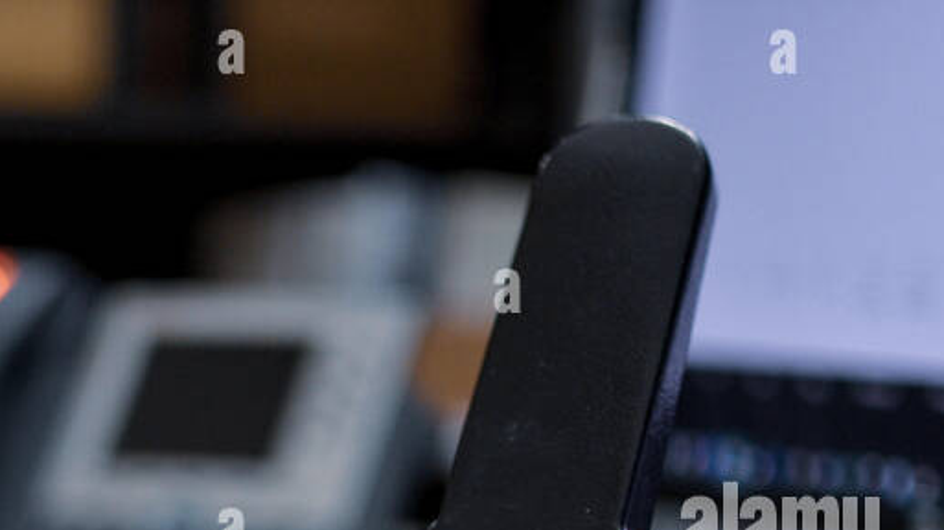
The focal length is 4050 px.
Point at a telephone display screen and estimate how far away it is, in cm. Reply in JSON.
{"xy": [210, 400], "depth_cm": 160.1}
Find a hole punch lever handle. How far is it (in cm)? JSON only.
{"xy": [589, 337], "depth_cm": 94.6}
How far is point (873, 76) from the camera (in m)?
1.280
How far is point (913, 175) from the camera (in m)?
1.263
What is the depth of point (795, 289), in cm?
133.1
